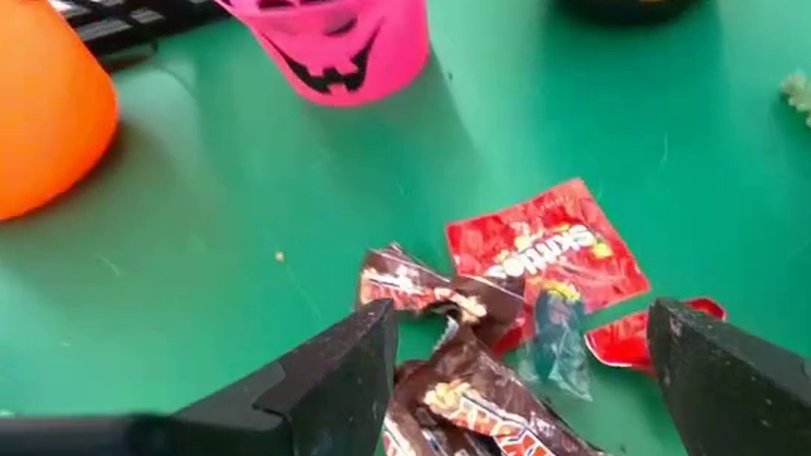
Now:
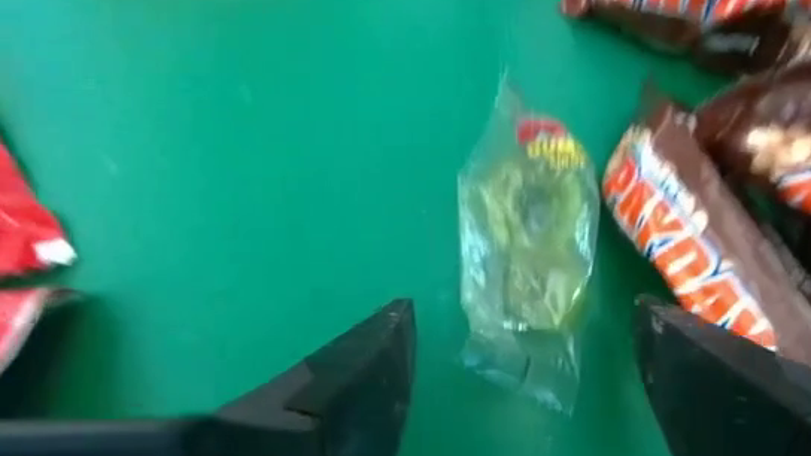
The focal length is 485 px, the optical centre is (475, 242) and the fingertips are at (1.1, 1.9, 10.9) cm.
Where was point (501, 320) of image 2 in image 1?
out of view
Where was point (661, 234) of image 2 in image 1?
out of view
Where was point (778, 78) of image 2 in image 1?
[439, 352]
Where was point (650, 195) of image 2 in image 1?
[389, 444]
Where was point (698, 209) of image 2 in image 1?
[410, 447]
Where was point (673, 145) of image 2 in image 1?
[395, 411]
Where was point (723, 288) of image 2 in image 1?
out of view
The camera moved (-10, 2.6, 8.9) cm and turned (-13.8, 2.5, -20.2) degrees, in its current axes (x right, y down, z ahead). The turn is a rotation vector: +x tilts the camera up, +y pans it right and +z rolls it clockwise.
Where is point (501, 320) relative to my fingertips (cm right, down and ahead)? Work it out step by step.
Match in image 1: out of view, so can't triangulate
Depth by eye ≈ 11.8 cm
Right of the camera = (x - centre x) × depth / focal length = (501 - 475) × 11.8 / 485 = 0.6 cm
Down from the camera = (y - centre y) × depth / focal length = (320 - 242) × 11.8 / 485 = 1.9 cm
From the fingertips = (right, down, depth) - fingertips = (0.6, 1.9, 11.8) - (1.1, 1.9, 10.9) = (-0.5, 0.0, 0.9) cm
Is that point where the fingertips would close? maybe
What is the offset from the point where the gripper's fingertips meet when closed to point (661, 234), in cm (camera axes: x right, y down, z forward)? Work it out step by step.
Match in image 1: out of view, so can't triangulate
Depth by eye ≈ 10.7 cm
Right of the camera = (x - centre x) × depth / focal length = (661 - 475) × 10.7 / 485 = 4.1 cm
Down from the camera = (y - centre y) × depth / focal length = (234 - 242) × 10.7 / 485 = -0.2 cm
From the fingertips = (right, down, depth) - fingertips = (4.1, -0.2, 10.7) - (1.1, 1.9, 10.9) = (3.0, -2.1, -0.2) cm
Is that point where the fingertips would close? no
